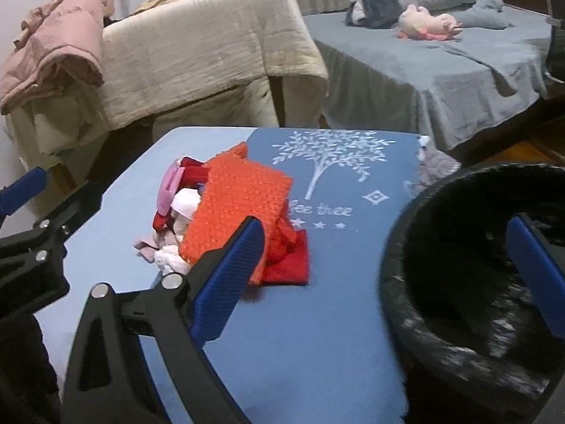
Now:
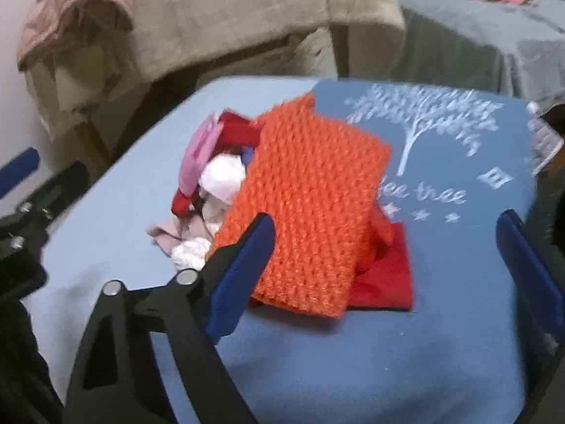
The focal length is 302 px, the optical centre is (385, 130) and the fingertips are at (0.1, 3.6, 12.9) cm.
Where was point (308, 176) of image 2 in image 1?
[238, 199]
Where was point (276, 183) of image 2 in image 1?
[219, 205]
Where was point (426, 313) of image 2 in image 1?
[318, 286]
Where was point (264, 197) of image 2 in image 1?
[212, 214]
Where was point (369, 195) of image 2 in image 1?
[276, 209]
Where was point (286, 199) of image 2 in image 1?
[225, 214]
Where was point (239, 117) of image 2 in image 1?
[194, 161]
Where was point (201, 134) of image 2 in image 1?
[170, 174]
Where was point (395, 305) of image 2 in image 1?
[297, 281]
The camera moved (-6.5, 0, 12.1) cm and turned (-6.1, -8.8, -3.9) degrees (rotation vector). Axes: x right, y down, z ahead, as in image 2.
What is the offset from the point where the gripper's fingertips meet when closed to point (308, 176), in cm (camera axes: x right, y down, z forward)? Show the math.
Same point in image 1: (238, 199)
Lens distortion: too large to triangulate
Depth by eye ≈ 20.5 cm
Right of the camera ≈ -5.4 cm
Down from the camera ≈ 3.2 cm
From the fingertips = (right, down, depth) − fingertips = (-5.4, 3.2, 20.5) − (0.1, 3.6, 12.9) = (-5.5, -0.4, 7.6) cm
Between the fingers? no
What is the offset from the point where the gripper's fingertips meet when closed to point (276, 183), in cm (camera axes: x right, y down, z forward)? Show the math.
Same point in image 1: (219, 205)
Lens distortion: too large to triangulate
Depth by eye ≈ 19.7 cm
Right of the camera ≈ -7.6 cm
Down from the camera ≈ 3.6 cm
From the fingertips = (right, down, depth) − fingertips = (-7.6, 3.6, 19.7) − (0.1, 3.6, 12.9) = (-7.7, 0.0, 6.8) cm
Between the fingers? no
